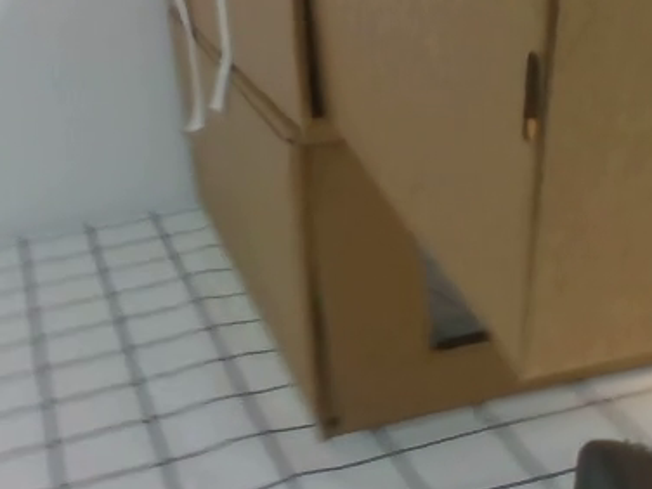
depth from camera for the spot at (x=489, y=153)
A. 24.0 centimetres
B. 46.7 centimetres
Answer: A. 24.0 centimetres
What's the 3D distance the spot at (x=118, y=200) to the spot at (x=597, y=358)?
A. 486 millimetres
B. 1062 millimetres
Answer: A. 486 millimetres
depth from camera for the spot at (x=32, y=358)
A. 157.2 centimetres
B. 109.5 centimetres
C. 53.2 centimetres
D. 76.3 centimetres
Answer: C. 53.2 centimetres
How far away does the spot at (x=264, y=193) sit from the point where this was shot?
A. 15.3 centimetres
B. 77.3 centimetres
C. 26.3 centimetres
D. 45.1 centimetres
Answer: D. 45.1 centimetres
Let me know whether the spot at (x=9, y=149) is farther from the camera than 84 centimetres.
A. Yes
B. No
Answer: B. No
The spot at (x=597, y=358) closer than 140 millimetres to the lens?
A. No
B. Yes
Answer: A. No
